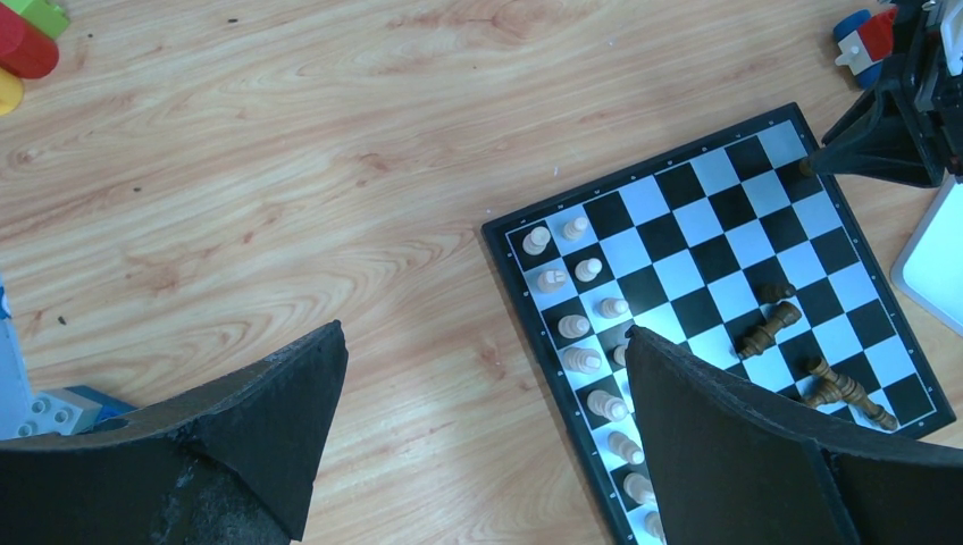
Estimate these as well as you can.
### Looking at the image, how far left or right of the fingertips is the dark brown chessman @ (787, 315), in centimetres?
right: 22.3 cm

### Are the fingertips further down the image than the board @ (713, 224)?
yes

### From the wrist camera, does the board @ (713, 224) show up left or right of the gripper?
right

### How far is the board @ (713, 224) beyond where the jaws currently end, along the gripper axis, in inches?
7.7 in

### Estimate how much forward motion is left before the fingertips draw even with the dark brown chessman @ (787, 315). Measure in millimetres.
127 mm

